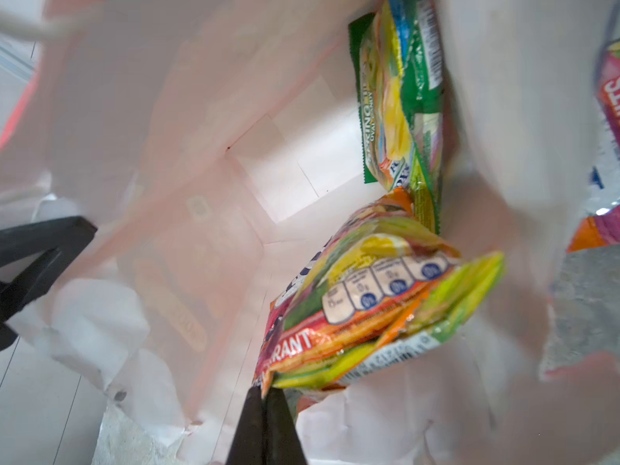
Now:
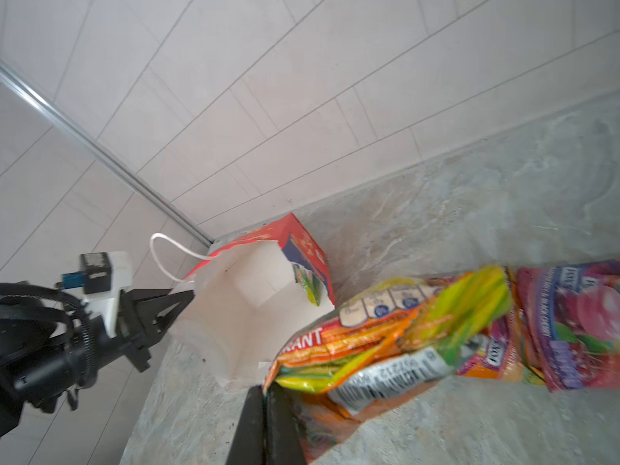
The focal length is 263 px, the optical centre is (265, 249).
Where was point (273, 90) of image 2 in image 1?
out of view
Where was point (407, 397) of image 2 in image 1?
moved
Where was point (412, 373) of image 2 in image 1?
moved
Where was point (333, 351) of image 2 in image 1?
moved
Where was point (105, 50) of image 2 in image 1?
out of view
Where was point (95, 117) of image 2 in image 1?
out of view
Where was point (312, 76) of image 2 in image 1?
out of view
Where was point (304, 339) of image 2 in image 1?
moved
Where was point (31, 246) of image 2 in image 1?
out of view
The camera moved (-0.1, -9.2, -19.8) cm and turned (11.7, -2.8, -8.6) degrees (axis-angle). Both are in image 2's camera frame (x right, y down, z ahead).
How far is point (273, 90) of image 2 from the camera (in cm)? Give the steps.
Same point in image 1: out of view, so can't triangulate
Depth ≈ 53.1 cm
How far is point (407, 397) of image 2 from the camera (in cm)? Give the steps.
Same point in image 1: it moved, so can't triangulate
Depth ≈ 8.4 cm
